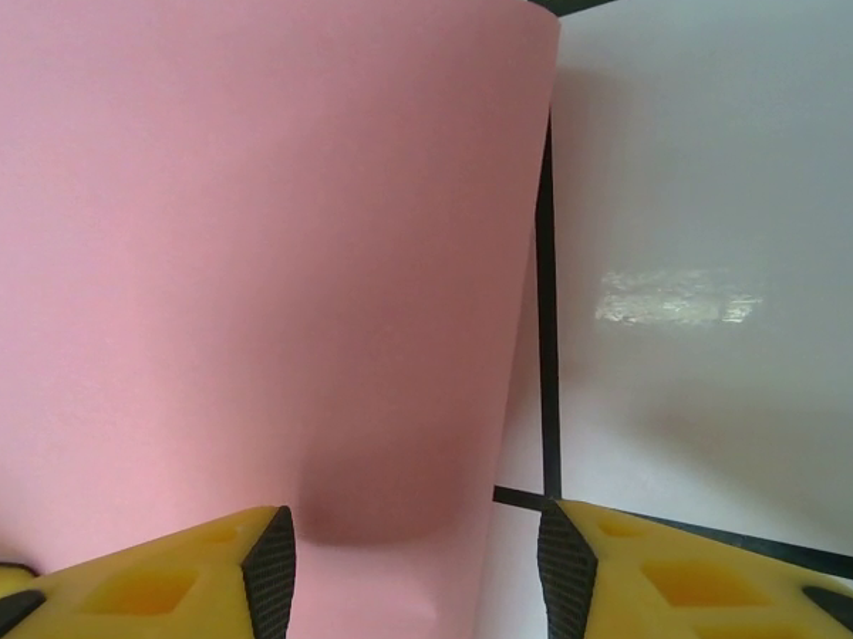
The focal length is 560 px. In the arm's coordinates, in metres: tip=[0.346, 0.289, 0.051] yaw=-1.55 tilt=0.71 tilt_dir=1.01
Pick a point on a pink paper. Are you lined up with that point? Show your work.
Pink paper: pixel (242, 198)
Where the gripper would land, going straight down: (501, 476)
Gap right in the image ≈ -0.030 m
Gap up in the image ≈ 0.058 m
Image right, in the arm's axes = (cos(yaw), sin(yaw)) = (cos(-1.55), sin(-1.55)) = (0.021, -1.000)
Image up, in the arm's axes = (-sin(yaw), cos(yaw)) = (1.000, 0.021)
Move = gap right * image right + gap up * image up = -0.030 * (0.021, -1.000) + 0.058 * (1.000, 0.021) = (0.057, 0.031) m
Target = tip + move = (0.346, 0.289) + (0.057, 0.031) = (0.403, 0.320) m
Distance to move = sqrt(0.057^2 + 0.031^2) = 0.065 m
Lined up (within 0.02 m)? 0.065 >= 0.02, so no
